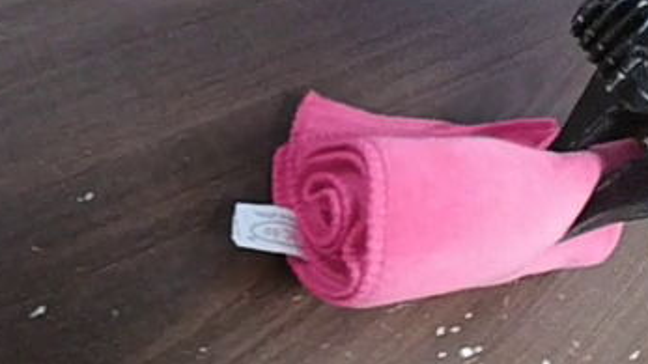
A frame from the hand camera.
**Question:** Where along the depth axis is the white care label, counting from the camera? No need to be exact.
**Answer:** about 23 centimetres

**Question:** Could a parallel gripper set to 6 centimetres close around the white care label? Write 1 for yes and 0 for no.
**Answer:** 1

**Question:** What's the range from the camera to the pink towel? No need to be exact.
**Answer:** about 19 centimetres

